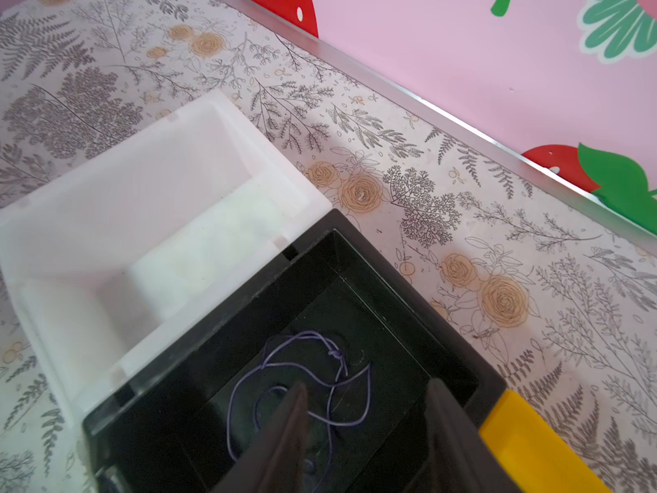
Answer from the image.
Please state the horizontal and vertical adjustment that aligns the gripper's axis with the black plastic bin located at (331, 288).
3 centimeters left, 4 centimeters down
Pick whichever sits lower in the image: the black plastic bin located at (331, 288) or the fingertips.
the fingertips
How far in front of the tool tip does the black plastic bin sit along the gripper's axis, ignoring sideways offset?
11 centimeters
